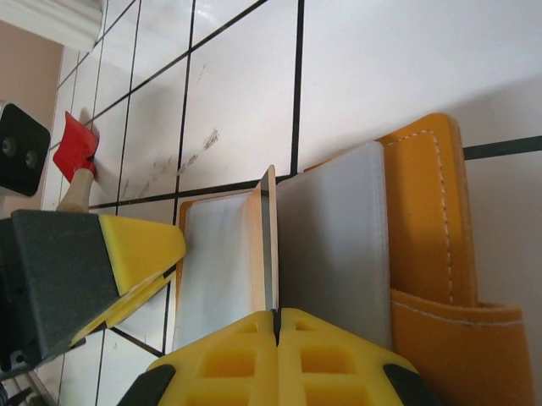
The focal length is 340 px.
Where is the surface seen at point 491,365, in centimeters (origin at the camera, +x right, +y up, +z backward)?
(3.9, -2.8, -5.9)

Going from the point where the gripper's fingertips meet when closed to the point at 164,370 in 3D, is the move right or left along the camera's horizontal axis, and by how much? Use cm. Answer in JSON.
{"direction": "left", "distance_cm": 2.2}

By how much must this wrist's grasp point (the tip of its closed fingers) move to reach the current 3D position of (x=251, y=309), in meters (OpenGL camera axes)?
(-0.010, -0.006, -0.039)

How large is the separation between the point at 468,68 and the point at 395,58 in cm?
2.6

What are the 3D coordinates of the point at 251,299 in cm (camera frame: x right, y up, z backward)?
(-0.8, -3.7, -13.3)

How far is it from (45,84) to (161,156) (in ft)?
1.548

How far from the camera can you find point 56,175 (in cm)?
46.2

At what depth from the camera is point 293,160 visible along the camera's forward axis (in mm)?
147

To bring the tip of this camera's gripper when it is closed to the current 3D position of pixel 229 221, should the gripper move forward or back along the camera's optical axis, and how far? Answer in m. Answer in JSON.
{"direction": "forward", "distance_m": 0.060}

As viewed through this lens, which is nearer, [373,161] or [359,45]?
[373,161]

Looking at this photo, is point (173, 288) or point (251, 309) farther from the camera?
point (173, 288)

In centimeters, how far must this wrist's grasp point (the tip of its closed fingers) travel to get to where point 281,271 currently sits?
2.9

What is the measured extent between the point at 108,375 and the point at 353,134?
0.259 m

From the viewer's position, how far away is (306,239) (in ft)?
0.358

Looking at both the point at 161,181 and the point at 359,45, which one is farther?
the point at 161,181

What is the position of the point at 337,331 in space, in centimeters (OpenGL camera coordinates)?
(1.5, -2.9, -7.7)

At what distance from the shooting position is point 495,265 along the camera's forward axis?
0.294ft

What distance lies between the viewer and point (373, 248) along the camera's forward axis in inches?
3.30

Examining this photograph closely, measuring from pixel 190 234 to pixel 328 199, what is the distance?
100 millimetres

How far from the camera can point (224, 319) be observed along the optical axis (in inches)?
5.78

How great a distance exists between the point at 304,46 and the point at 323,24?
1.2 cm

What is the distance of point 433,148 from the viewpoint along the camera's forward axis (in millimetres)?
74

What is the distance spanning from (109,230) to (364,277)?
109 millimetres

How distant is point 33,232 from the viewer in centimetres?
13.5

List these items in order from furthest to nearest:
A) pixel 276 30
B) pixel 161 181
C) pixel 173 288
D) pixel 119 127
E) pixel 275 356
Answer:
pixel 119 127, pixel 161 181, pixel 173 288, pixel 276 30, pixel 275 356

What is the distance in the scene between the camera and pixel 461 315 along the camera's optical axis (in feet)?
0.204

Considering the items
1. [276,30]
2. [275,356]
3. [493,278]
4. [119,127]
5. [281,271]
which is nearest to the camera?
[275,356]
